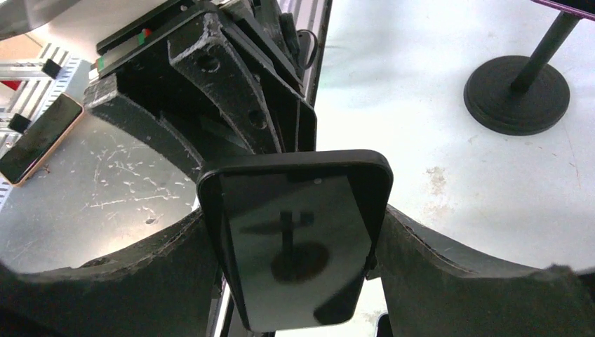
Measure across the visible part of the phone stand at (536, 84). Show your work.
Physical span ≈ 9.5 cm
Opposite edges: (518, 56), (560, 119)
Apparent span = √((560 − 518)² + (119 − 56)²) = 76 px
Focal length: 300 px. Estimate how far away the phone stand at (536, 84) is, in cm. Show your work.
Distance from the camera = focal length × physical span / apparent span = 300 × 9.5 / 76 = 37.5 cm
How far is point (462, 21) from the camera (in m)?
0.442
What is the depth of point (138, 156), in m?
0.459
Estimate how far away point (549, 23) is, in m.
0.411
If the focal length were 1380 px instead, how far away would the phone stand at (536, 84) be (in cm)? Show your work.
Distance from the camera = focal length × physical span / apparent span = 1380 × 9.5 / 76 = 172.5 cm
